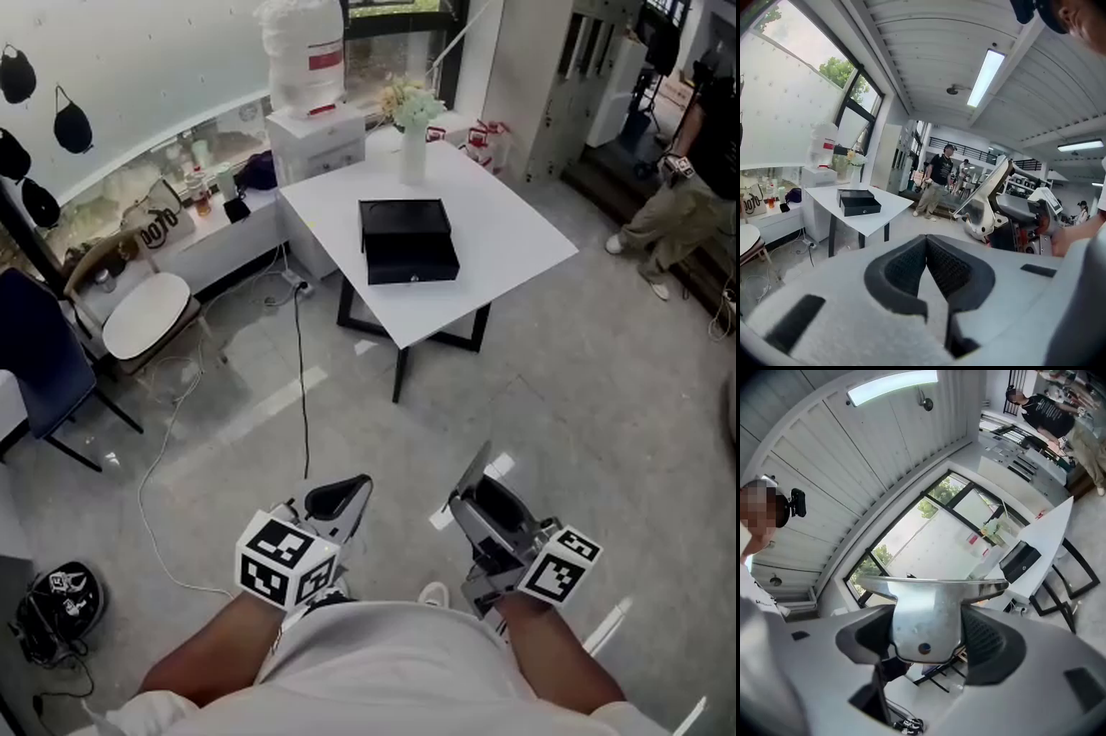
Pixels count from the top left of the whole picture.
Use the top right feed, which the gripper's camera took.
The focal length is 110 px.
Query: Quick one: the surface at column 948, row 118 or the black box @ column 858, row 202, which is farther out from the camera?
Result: The surface at column 948, row 118
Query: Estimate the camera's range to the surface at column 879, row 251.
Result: 74 mm
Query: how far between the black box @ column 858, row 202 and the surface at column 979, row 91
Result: 2177 mm
